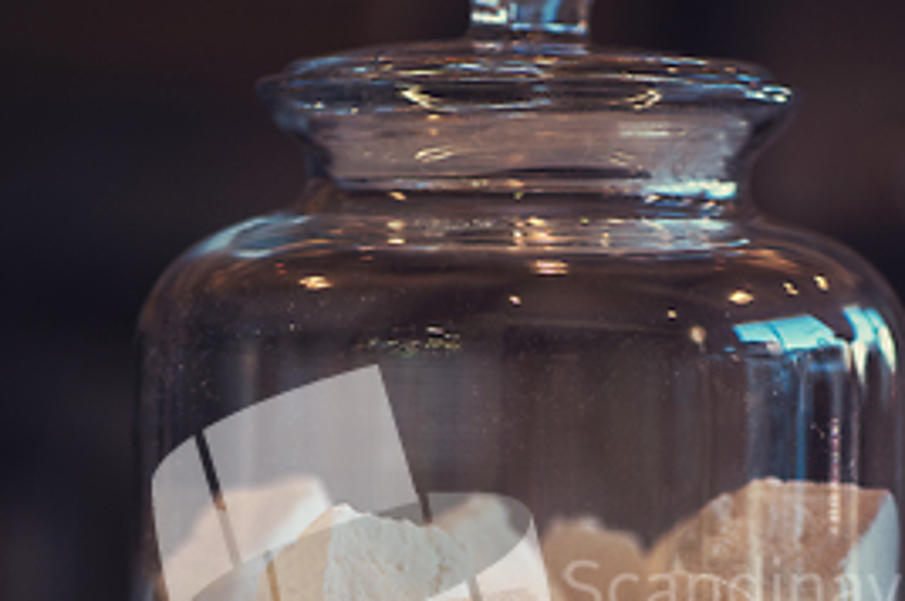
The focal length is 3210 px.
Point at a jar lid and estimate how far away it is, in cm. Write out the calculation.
Location: (518, 45)
Edge pixels: (261, 92), (761, 72)
Apparent span = sqrt((761 - 261)^2 + (92 - 72)^2) = 500 px
Actual span: about 9.6 cm
Depth = focal length * actual span / apparent span = 3210 * 9.6 / 500 = 61.6 cm
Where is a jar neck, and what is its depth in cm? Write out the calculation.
Location: (535, 217)
Edge pixels: (302, 207), (747, 224)
Apparent span = sqrt((747 - 302)^2 + (224 - 207)^2) = 445 px
Actual span: about 8.7 cm
Depth = focal length * actual span / apparent span = 3210 * 8.7 / 445 = 62.8 cm
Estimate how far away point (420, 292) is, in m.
0.610
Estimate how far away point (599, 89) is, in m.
0.608
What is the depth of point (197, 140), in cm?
82.1
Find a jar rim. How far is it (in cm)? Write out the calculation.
Location: (514, 79)
Edge pixels: (258, 86), (791, 92)
Apparent span = sqrt((791 - 258)^2 + (92 - 86)^2) = 533 px
Actual span: about 10.1 cm
Depth = focal length * actual span / apparent span = 3210 * 10.1 / 533 = 60.8 cm
